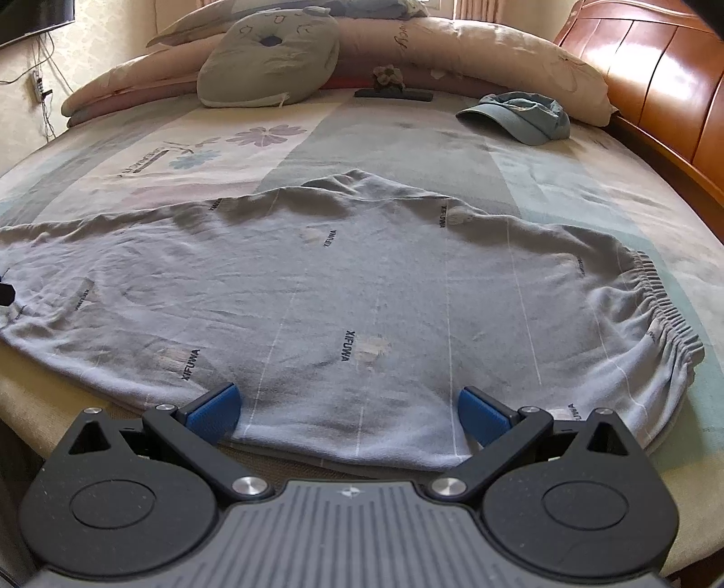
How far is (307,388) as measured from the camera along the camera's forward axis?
14.9cm

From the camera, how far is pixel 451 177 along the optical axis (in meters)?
0.314

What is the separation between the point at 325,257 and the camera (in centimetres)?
21.4

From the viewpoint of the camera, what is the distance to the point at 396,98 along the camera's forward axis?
586 millimetres

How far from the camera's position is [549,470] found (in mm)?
55

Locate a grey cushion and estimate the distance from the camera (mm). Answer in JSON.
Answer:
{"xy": [267, 59], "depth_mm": 537}

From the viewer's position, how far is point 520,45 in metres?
0.580

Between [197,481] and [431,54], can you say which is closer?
[197,481]

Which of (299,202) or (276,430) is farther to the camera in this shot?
(299,202)

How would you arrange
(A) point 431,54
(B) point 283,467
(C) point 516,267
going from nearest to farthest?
1. (B) point 283,467
2. (C) point 516,267
3. (A) point 431,54

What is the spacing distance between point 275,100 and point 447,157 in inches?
15.46

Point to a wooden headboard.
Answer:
(656, 77)

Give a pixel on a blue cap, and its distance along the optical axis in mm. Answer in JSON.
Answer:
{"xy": [520, 117], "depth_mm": 452}

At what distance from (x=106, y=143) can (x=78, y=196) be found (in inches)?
12.13

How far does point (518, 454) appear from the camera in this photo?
6.6 cm

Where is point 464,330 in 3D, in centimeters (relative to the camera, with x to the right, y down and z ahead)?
(6.1, 1.1, 17.4)

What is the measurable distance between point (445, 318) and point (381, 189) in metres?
0.135

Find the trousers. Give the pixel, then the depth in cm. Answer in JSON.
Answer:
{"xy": [344, 289], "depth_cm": 19.4}

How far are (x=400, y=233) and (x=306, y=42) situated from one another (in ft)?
1.997

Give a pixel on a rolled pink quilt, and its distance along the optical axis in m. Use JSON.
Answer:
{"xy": [475, 49], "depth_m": 0.588}

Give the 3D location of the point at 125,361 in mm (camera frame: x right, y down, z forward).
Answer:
(-127, 29, 156)

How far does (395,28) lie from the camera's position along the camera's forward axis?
1.944 ft
